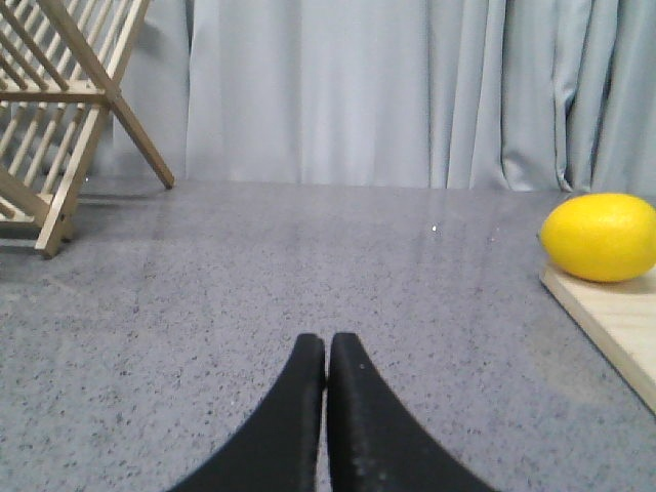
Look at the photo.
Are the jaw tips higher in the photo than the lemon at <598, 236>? No.
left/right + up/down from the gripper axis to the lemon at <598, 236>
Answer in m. Move 0.198m to the right and 0.064m down.
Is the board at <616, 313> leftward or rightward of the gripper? Right!
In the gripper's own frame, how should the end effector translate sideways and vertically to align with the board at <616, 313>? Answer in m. Shift 0.200m to the right and 0.106m down.
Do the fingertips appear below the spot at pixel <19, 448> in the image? No.
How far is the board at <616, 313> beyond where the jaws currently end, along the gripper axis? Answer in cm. Estimated 20.5cm.
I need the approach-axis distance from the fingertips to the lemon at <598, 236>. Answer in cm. About 24.2cm.
